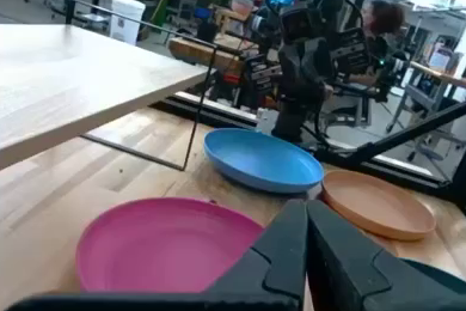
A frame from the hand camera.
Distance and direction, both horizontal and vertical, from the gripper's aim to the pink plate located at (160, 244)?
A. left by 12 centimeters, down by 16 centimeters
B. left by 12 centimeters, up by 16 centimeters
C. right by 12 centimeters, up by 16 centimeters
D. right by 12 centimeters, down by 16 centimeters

A

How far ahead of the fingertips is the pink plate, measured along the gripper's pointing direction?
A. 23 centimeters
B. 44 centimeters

A

